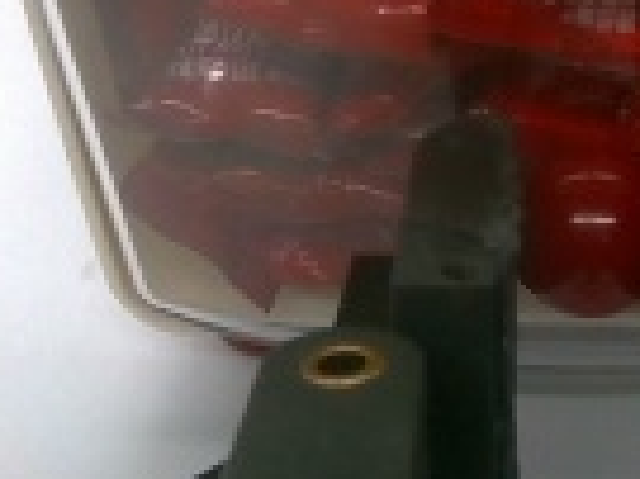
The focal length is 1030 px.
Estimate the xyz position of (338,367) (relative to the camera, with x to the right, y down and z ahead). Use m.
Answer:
(0.002, 0.009, 0.073)

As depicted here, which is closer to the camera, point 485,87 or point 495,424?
point 495,424

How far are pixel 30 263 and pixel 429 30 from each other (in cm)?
10.7

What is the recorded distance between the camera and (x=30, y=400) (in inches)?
6.72

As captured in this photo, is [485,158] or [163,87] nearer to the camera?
[485,158]

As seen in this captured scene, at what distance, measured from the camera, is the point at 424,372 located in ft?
0.230

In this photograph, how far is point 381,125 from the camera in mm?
114

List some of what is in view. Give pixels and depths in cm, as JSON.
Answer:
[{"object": "red drawer knob", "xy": [594, 220], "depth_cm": 8.2}]

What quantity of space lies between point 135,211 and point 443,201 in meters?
0.063

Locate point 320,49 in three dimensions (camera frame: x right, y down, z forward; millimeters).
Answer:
(0, -22, 121)

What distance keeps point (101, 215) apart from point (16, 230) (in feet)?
0.222

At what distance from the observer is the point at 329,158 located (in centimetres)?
12.3

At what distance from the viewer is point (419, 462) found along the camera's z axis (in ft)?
0.206

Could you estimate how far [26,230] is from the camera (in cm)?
20.1

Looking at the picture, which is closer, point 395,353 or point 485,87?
point 395,353

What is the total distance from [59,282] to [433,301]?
0.128m

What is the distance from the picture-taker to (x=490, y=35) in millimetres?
101

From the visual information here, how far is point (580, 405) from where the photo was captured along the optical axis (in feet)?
0.512
